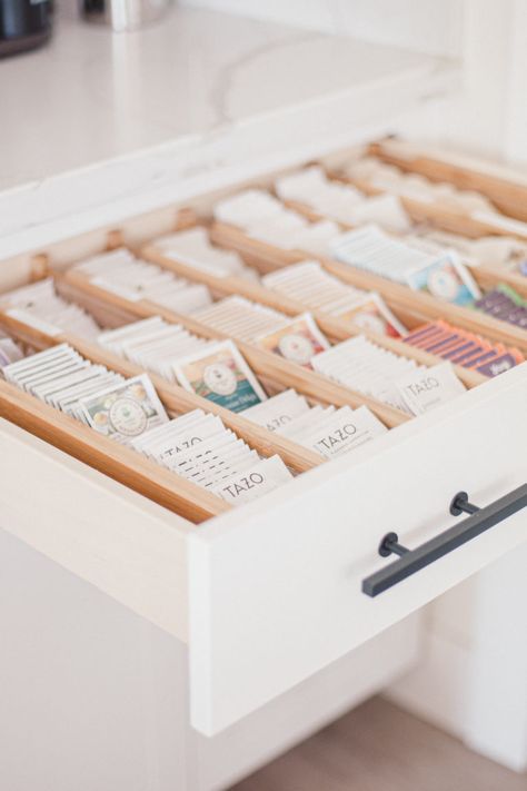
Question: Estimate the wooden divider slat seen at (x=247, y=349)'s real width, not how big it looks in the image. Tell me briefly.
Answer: 0.01 metres or so.

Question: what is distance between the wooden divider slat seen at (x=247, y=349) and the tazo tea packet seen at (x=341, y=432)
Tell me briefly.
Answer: The distance is about 0.14 metres.

